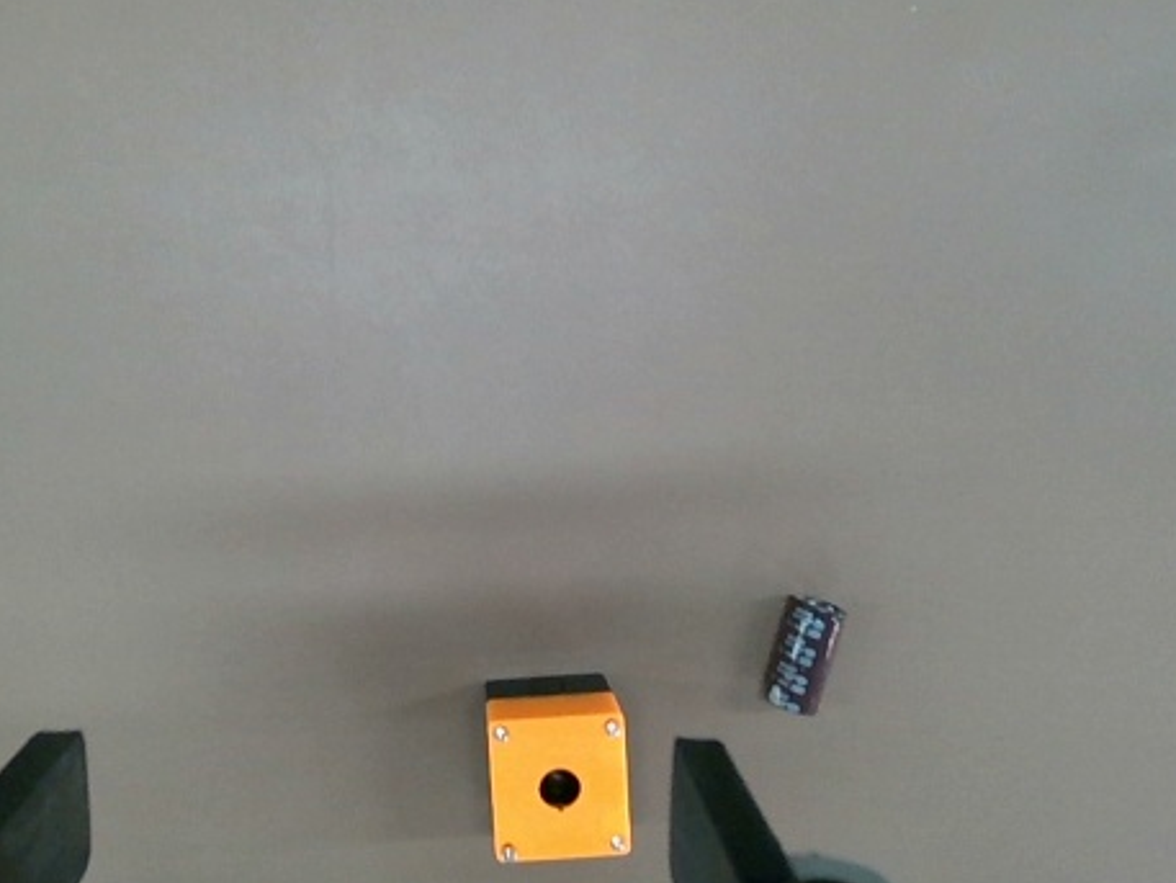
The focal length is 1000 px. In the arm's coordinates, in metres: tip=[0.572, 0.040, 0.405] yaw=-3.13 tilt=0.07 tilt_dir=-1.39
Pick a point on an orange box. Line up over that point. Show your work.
Orange box: pixel (559, 768)
Where the gripper would land: (437, 472)
Error right in the picture ≈ 0.064 m
Error up in the picture ≈ -0.153 m
Picture right, in the arm's axes = (cos(yaw), sin(yaw)) = (cos(-3.13), sin(-3.13)) = (-1.000, -0.012)
Picture up, in the arm's axes = (-sin(yaw), cos(yaw)) = (0.012, -1.000)
Move = error right * picture right + error up * picture up = 0.064 * (-1.000, -0.012) + (-0.153) * (0.012, -1.000) = (-0.066, 0.152) m
Target = tip + move = (0.572, 0.040) + (-0.066, 0.152) = (0.506, 0.192) m
Length of the move = sqrt((-0.066)^2 + 0.152^2) = 0.166 m
Lined up to begin with (within 0.02 m)? 0.166 >= 0.02, so no
